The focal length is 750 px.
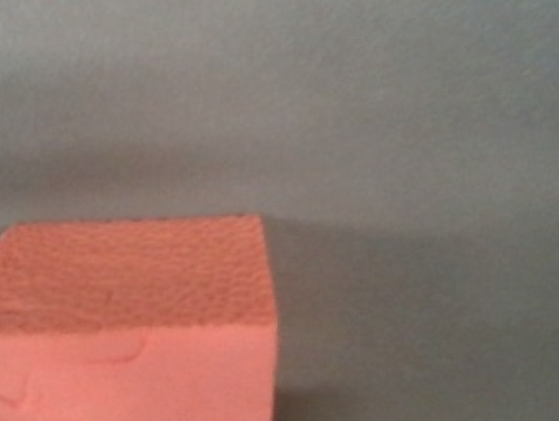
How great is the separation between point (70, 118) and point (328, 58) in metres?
0.058

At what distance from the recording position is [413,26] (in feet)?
0.536

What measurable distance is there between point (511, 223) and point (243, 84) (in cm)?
6.8

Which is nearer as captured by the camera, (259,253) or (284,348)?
(259,253)

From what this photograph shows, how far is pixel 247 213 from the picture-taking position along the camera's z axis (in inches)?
6.77

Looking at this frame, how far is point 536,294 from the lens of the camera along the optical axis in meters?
0.183

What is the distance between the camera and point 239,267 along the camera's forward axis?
14.0cm

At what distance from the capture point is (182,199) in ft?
0.557

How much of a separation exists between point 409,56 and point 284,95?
27mm

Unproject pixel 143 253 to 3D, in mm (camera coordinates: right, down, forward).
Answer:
(-27, 9, 148)

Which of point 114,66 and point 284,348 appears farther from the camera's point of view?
point 284,348

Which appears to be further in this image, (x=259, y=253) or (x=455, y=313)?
(x=455, y=313)

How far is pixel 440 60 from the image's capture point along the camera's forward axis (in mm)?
166

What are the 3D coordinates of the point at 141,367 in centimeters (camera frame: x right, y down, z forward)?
(-2.2, 2.5, 11.5)

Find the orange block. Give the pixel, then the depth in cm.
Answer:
(108, 398), 11.6 cm

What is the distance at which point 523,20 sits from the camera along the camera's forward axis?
0.541 feet

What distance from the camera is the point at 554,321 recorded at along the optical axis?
0.607 ft

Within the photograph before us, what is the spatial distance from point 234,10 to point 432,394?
0.103m
